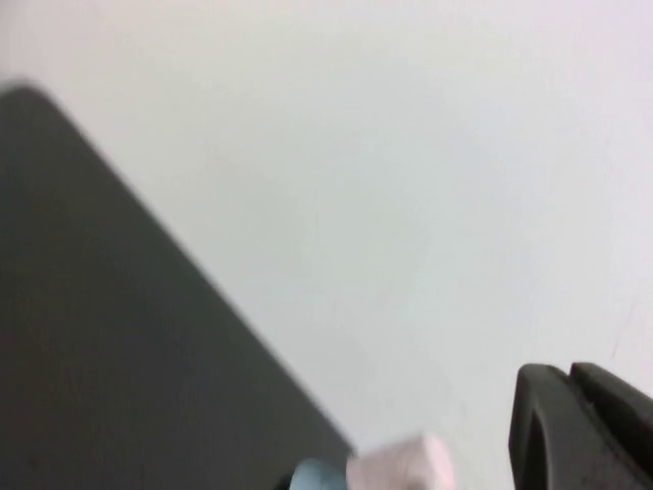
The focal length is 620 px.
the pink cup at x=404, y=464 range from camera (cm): 57.3
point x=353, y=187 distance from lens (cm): 66.2
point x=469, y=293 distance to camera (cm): 72.6
